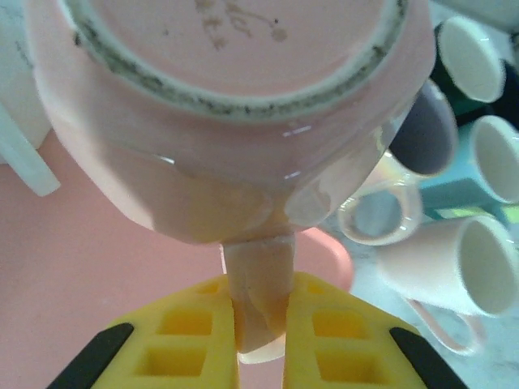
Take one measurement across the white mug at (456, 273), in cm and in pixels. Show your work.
Real size ≈ 12.2 cm
Edge pixels: (416, 311), (505, 229)
Size in the image = √((505 - 416)² + (311 - 229)²) = 121 px
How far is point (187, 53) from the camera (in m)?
0.054
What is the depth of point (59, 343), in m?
0.215
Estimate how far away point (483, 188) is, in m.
0.273
